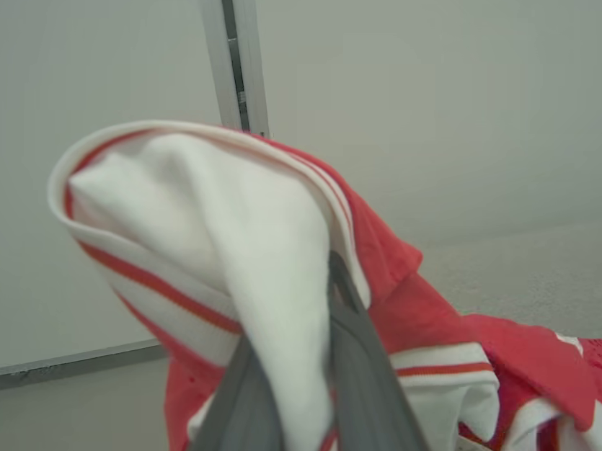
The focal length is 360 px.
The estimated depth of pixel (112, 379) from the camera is 82.8 cm.
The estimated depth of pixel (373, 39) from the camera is 64.1 cm.
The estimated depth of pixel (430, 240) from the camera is 82.2 cm.
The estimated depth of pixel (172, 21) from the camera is 58.9 cm.
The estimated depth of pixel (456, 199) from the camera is 79.1 cm.
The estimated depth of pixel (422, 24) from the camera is 64.4 cm.
